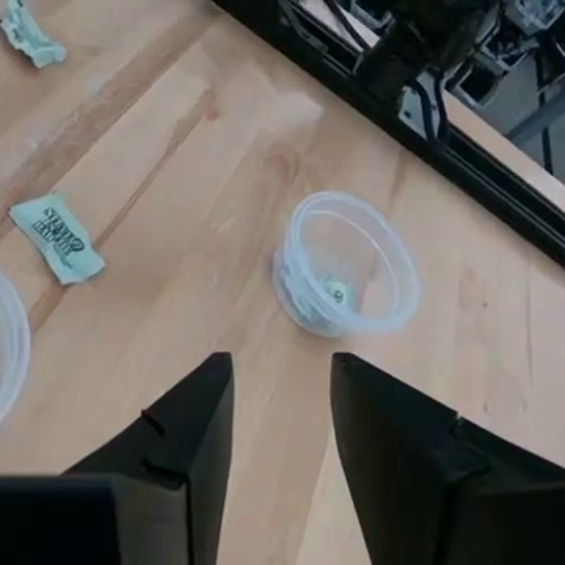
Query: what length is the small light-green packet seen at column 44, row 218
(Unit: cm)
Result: Roughly 6.0 cm.
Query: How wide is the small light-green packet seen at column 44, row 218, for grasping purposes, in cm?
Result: Roughly 3.0 cm.
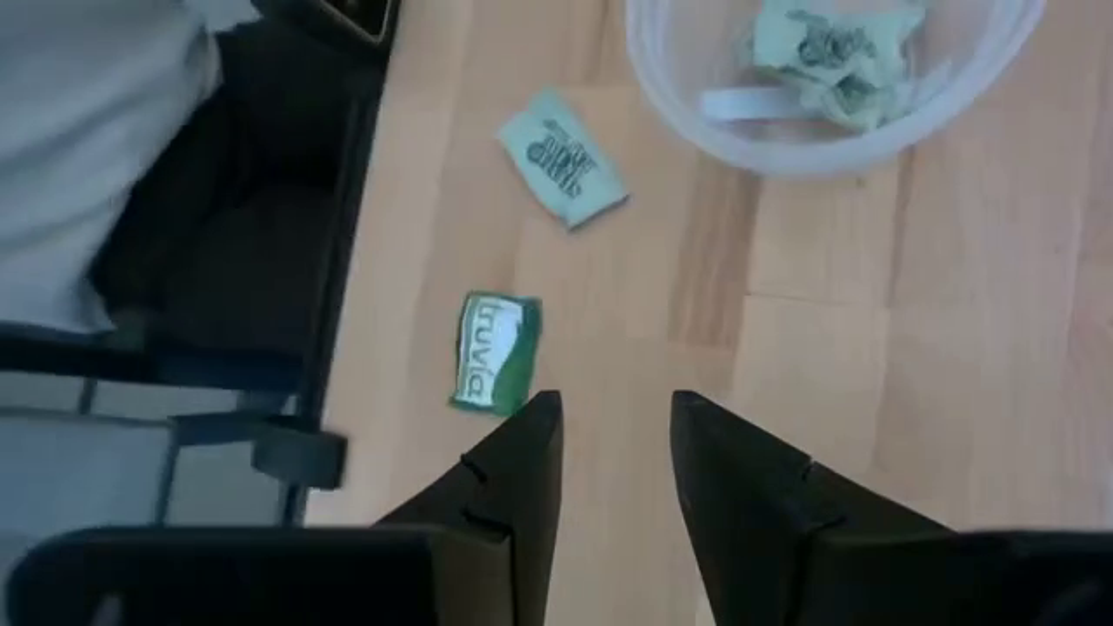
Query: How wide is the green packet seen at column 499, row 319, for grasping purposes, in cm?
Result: Roughly 3.4 cm.
